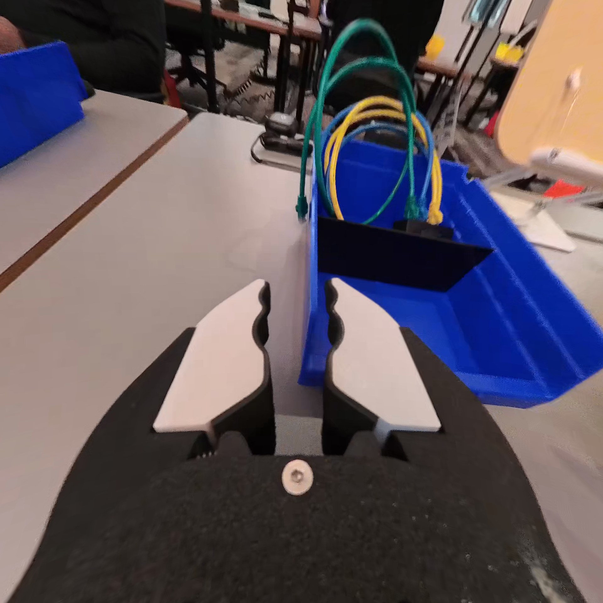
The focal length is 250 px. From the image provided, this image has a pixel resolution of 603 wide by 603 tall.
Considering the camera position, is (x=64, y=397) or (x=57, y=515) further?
(x=64, y=397)

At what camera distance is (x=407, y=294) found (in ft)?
1.028

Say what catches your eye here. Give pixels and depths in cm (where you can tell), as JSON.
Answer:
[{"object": "blue bin", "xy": [509, 313], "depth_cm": 24.3}, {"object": "cable", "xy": [318, 126]}, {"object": "black switch", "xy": [424, 230]}, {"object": "yellow ethernet cord", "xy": [434, 209]}, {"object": "black divider", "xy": [391, 258], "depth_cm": 28.3}]

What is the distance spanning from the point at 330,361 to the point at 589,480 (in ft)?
1.001

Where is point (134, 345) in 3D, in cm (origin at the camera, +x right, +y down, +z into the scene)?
(-14.2, 3.8, 21.6)

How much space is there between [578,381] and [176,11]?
2.782 m

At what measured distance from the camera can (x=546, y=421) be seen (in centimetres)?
24.3

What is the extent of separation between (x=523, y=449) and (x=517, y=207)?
0.520m

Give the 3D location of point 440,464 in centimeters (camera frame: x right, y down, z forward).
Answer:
(3.0, 3.5, 5.4)

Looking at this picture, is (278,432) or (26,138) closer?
(278,432)

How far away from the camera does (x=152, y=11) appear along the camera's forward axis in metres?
0.701

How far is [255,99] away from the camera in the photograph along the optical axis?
2524 mm

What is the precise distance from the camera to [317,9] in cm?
247.3

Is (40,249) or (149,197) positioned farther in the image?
(149,197)

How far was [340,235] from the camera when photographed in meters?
0.261

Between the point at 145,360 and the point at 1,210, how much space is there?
0.274m

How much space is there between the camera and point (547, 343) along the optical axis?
208 mm

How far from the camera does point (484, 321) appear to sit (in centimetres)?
26.6
